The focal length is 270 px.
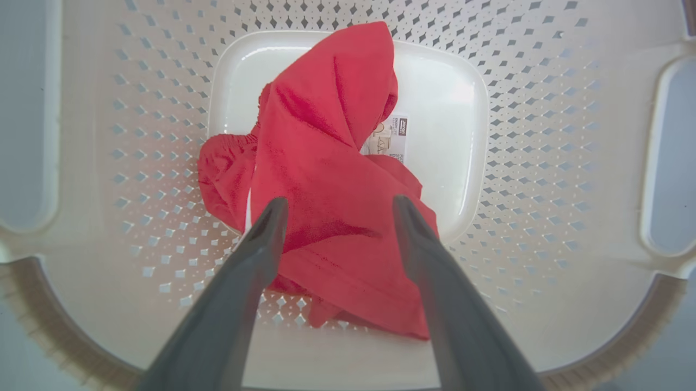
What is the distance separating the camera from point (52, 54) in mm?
102

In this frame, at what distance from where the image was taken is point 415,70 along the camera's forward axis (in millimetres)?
256

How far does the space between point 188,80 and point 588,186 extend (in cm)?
28.6

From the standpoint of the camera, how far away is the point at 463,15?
188 millimetres

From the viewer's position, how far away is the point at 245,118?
249mm

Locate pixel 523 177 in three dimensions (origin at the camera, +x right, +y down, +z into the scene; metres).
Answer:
(0.154, -0.010, 0.229)

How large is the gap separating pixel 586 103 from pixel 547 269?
118 millimetres

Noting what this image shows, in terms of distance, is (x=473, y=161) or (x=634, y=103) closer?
(x=634, y=103)

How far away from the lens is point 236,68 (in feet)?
0.767

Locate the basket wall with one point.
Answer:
(544,136)

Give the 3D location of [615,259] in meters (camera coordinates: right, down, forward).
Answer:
(0.162, 0.042, 0.155)

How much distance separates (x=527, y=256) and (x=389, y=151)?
148 millimetres

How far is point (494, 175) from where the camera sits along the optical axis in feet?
0.854

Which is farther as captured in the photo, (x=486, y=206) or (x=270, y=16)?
(x=486, y=206)

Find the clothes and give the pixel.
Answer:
(326,163)

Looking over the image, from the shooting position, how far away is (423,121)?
0.270 meters

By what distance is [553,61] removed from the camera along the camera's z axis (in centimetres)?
18.9

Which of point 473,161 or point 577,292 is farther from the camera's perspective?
point 473,161

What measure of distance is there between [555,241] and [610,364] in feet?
0.279

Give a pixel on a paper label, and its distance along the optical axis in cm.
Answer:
(391, 138), 27.0 cm
